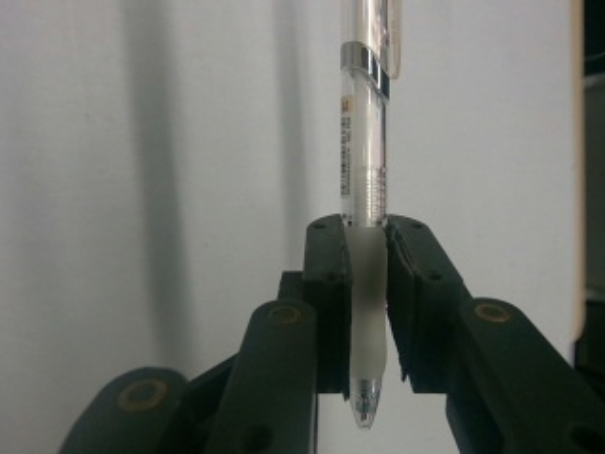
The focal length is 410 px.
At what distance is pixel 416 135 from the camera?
214 millimetres

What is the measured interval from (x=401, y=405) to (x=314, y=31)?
18.9 cm

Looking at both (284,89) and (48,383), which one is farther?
(284,89)

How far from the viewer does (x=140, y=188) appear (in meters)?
0.133

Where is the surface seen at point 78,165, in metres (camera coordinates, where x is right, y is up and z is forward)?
(-0.064, 0.018, 0.122)

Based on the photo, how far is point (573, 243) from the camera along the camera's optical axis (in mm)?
348

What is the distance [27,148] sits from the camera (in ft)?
0.376

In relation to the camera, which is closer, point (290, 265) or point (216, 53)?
point (216, 53)

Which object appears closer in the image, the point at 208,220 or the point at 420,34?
the point at 208,220

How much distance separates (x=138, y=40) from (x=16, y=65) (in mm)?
34

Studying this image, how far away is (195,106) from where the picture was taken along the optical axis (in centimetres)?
14.2

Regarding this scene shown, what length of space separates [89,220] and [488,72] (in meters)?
0.244

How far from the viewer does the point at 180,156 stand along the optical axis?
0.459ft

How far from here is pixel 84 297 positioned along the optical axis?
0.409 feet

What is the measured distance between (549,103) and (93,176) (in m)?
0.325

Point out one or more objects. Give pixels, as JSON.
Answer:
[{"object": "pen", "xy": [363, 235]}]

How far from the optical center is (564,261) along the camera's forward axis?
1.102 ft

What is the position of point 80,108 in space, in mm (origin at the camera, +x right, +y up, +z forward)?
(-64, 34, 122)
